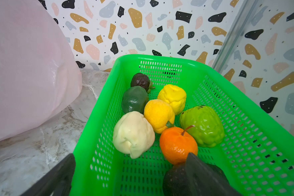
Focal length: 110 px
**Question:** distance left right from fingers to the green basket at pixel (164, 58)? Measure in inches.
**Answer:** Should be 4.2 in right.

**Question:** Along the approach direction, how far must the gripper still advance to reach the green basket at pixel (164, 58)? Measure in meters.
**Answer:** Estimated 0.292 m.

